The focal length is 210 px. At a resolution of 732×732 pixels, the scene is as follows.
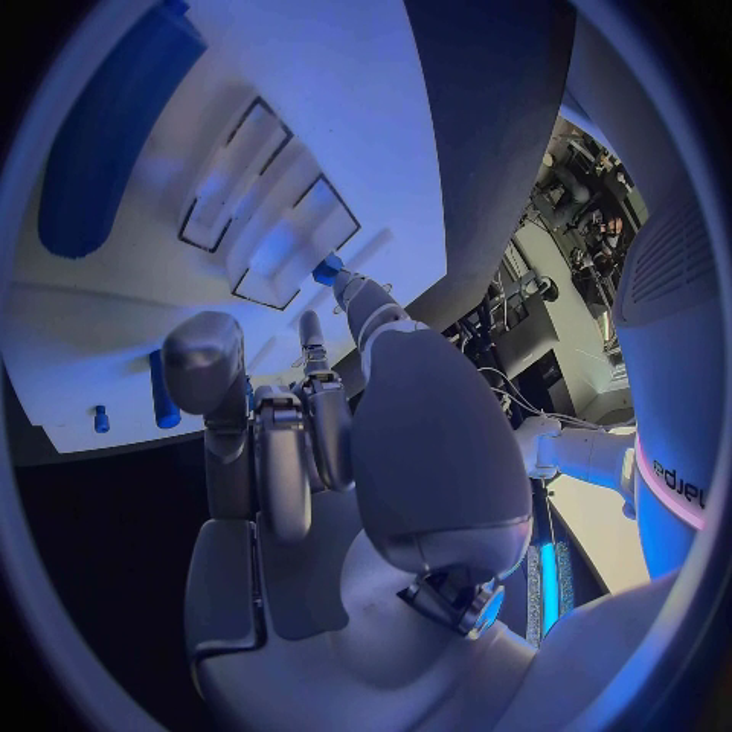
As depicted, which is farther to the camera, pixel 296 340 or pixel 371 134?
pixel 296 340

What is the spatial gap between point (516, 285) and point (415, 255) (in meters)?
1.324

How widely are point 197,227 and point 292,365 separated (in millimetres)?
177

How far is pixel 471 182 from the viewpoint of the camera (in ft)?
0.441

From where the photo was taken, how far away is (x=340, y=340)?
0.263 meters

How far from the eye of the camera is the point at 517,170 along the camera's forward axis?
13.7 cm

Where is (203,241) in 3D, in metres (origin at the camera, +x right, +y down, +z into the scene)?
(-0.072, -0.045, 0.071)

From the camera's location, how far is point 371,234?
139 millimetres

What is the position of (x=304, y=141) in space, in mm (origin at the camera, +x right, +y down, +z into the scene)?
(-24, -78, 67)

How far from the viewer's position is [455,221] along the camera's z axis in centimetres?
17.4

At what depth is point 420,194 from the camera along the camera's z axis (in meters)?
0.125

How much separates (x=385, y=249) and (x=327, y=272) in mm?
67

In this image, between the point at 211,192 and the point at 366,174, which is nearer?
the point at 211,192

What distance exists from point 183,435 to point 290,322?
0.803 feet

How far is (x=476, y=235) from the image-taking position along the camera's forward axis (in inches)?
8.60

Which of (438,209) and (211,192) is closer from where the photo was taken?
(211,192)

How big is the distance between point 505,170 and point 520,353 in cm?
138.0

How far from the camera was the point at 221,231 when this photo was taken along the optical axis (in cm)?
7.4

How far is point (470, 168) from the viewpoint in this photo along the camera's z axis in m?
0.120

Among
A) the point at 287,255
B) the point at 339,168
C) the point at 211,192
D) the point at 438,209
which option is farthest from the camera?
the point at 438,209

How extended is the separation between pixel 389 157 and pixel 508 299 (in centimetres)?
144.1

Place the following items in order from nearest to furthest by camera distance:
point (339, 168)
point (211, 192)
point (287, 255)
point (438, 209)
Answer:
point (211, 192) < point (339, 168) < point (287, 255) < point (438, 209)

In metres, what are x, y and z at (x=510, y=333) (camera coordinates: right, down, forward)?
(1.020, -0.175, 1.176)
